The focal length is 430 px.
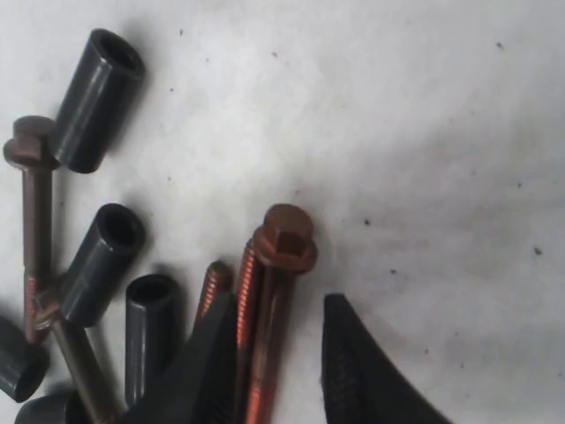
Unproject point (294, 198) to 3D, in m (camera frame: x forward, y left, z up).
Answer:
(0.116, -0.002, -0.001)

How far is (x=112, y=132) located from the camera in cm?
12.4

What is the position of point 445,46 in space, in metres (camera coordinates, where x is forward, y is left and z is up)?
(0.096, -0.034, 0.032)

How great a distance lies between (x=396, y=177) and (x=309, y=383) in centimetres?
6.7

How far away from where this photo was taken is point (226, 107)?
0.379ft

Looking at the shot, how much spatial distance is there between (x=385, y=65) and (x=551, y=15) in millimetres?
34

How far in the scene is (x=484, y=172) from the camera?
0.10 metres

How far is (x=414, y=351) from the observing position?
117mm

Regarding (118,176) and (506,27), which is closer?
(506,27)

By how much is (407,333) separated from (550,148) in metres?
0.06

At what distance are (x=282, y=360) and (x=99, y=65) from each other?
96 mm

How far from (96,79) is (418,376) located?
4.55 inches

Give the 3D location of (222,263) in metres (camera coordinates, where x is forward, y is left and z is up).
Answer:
(0.128, 0.019, -0.021)

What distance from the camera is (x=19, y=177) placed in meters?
0.15

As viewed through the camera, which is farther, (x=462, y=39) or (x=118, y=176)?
(x=118, y=176)

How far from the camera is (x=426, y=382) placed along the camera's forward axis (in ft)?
0.39

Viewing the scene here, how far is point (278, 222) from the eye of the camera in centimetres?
10.9

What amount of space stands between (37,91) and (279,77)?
7.9 centimetres

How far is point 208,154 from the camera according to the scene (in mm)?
121

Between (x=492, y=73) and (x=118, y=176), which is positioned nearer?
(x=492, y=73)

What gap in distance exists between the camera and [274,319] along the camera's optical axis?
119mm
